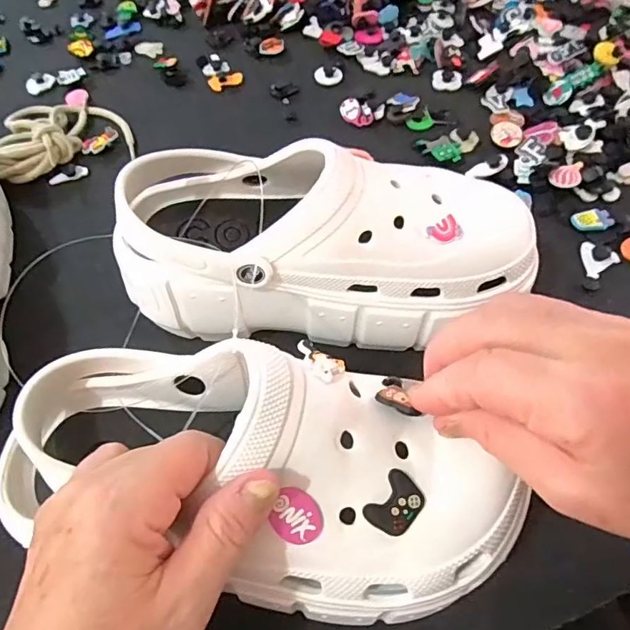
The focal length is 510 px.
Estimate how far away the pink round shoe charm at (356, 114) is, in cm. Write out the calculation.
Edges: (339, 112), (372, 112)
Real size: about 2.9 cm
Size in pixels = 372 - 339 = 33 px
Depth = focal length * real size / size in pixels = 510 * 2.9 / 33 = 44.8 cm
